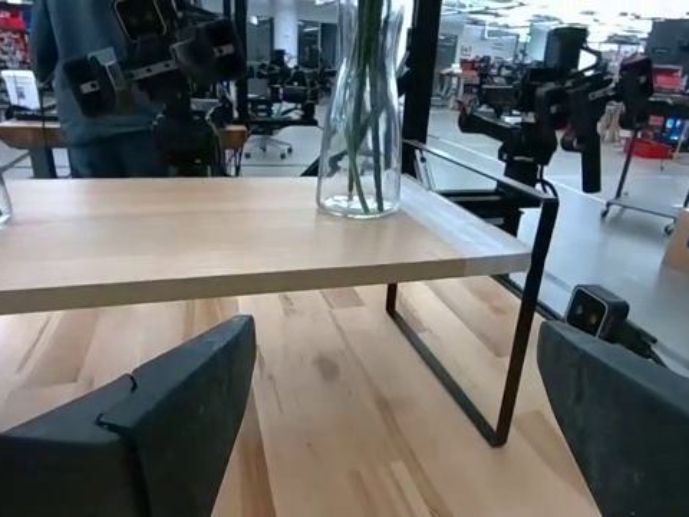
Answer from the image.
So how far away from us is point <662, 229> in this picture? Answer in inches. No need to be exact.
142
Would you say point <32, 464> or point <46, 270> is farther from the camera?
point <46, 270>
Which has the larger distance to the camera, point <577, 250> or point <505, 477>?
point <577, 250>
I'm checking: point <392, 427> further than 9.9 in from the camera?
yes
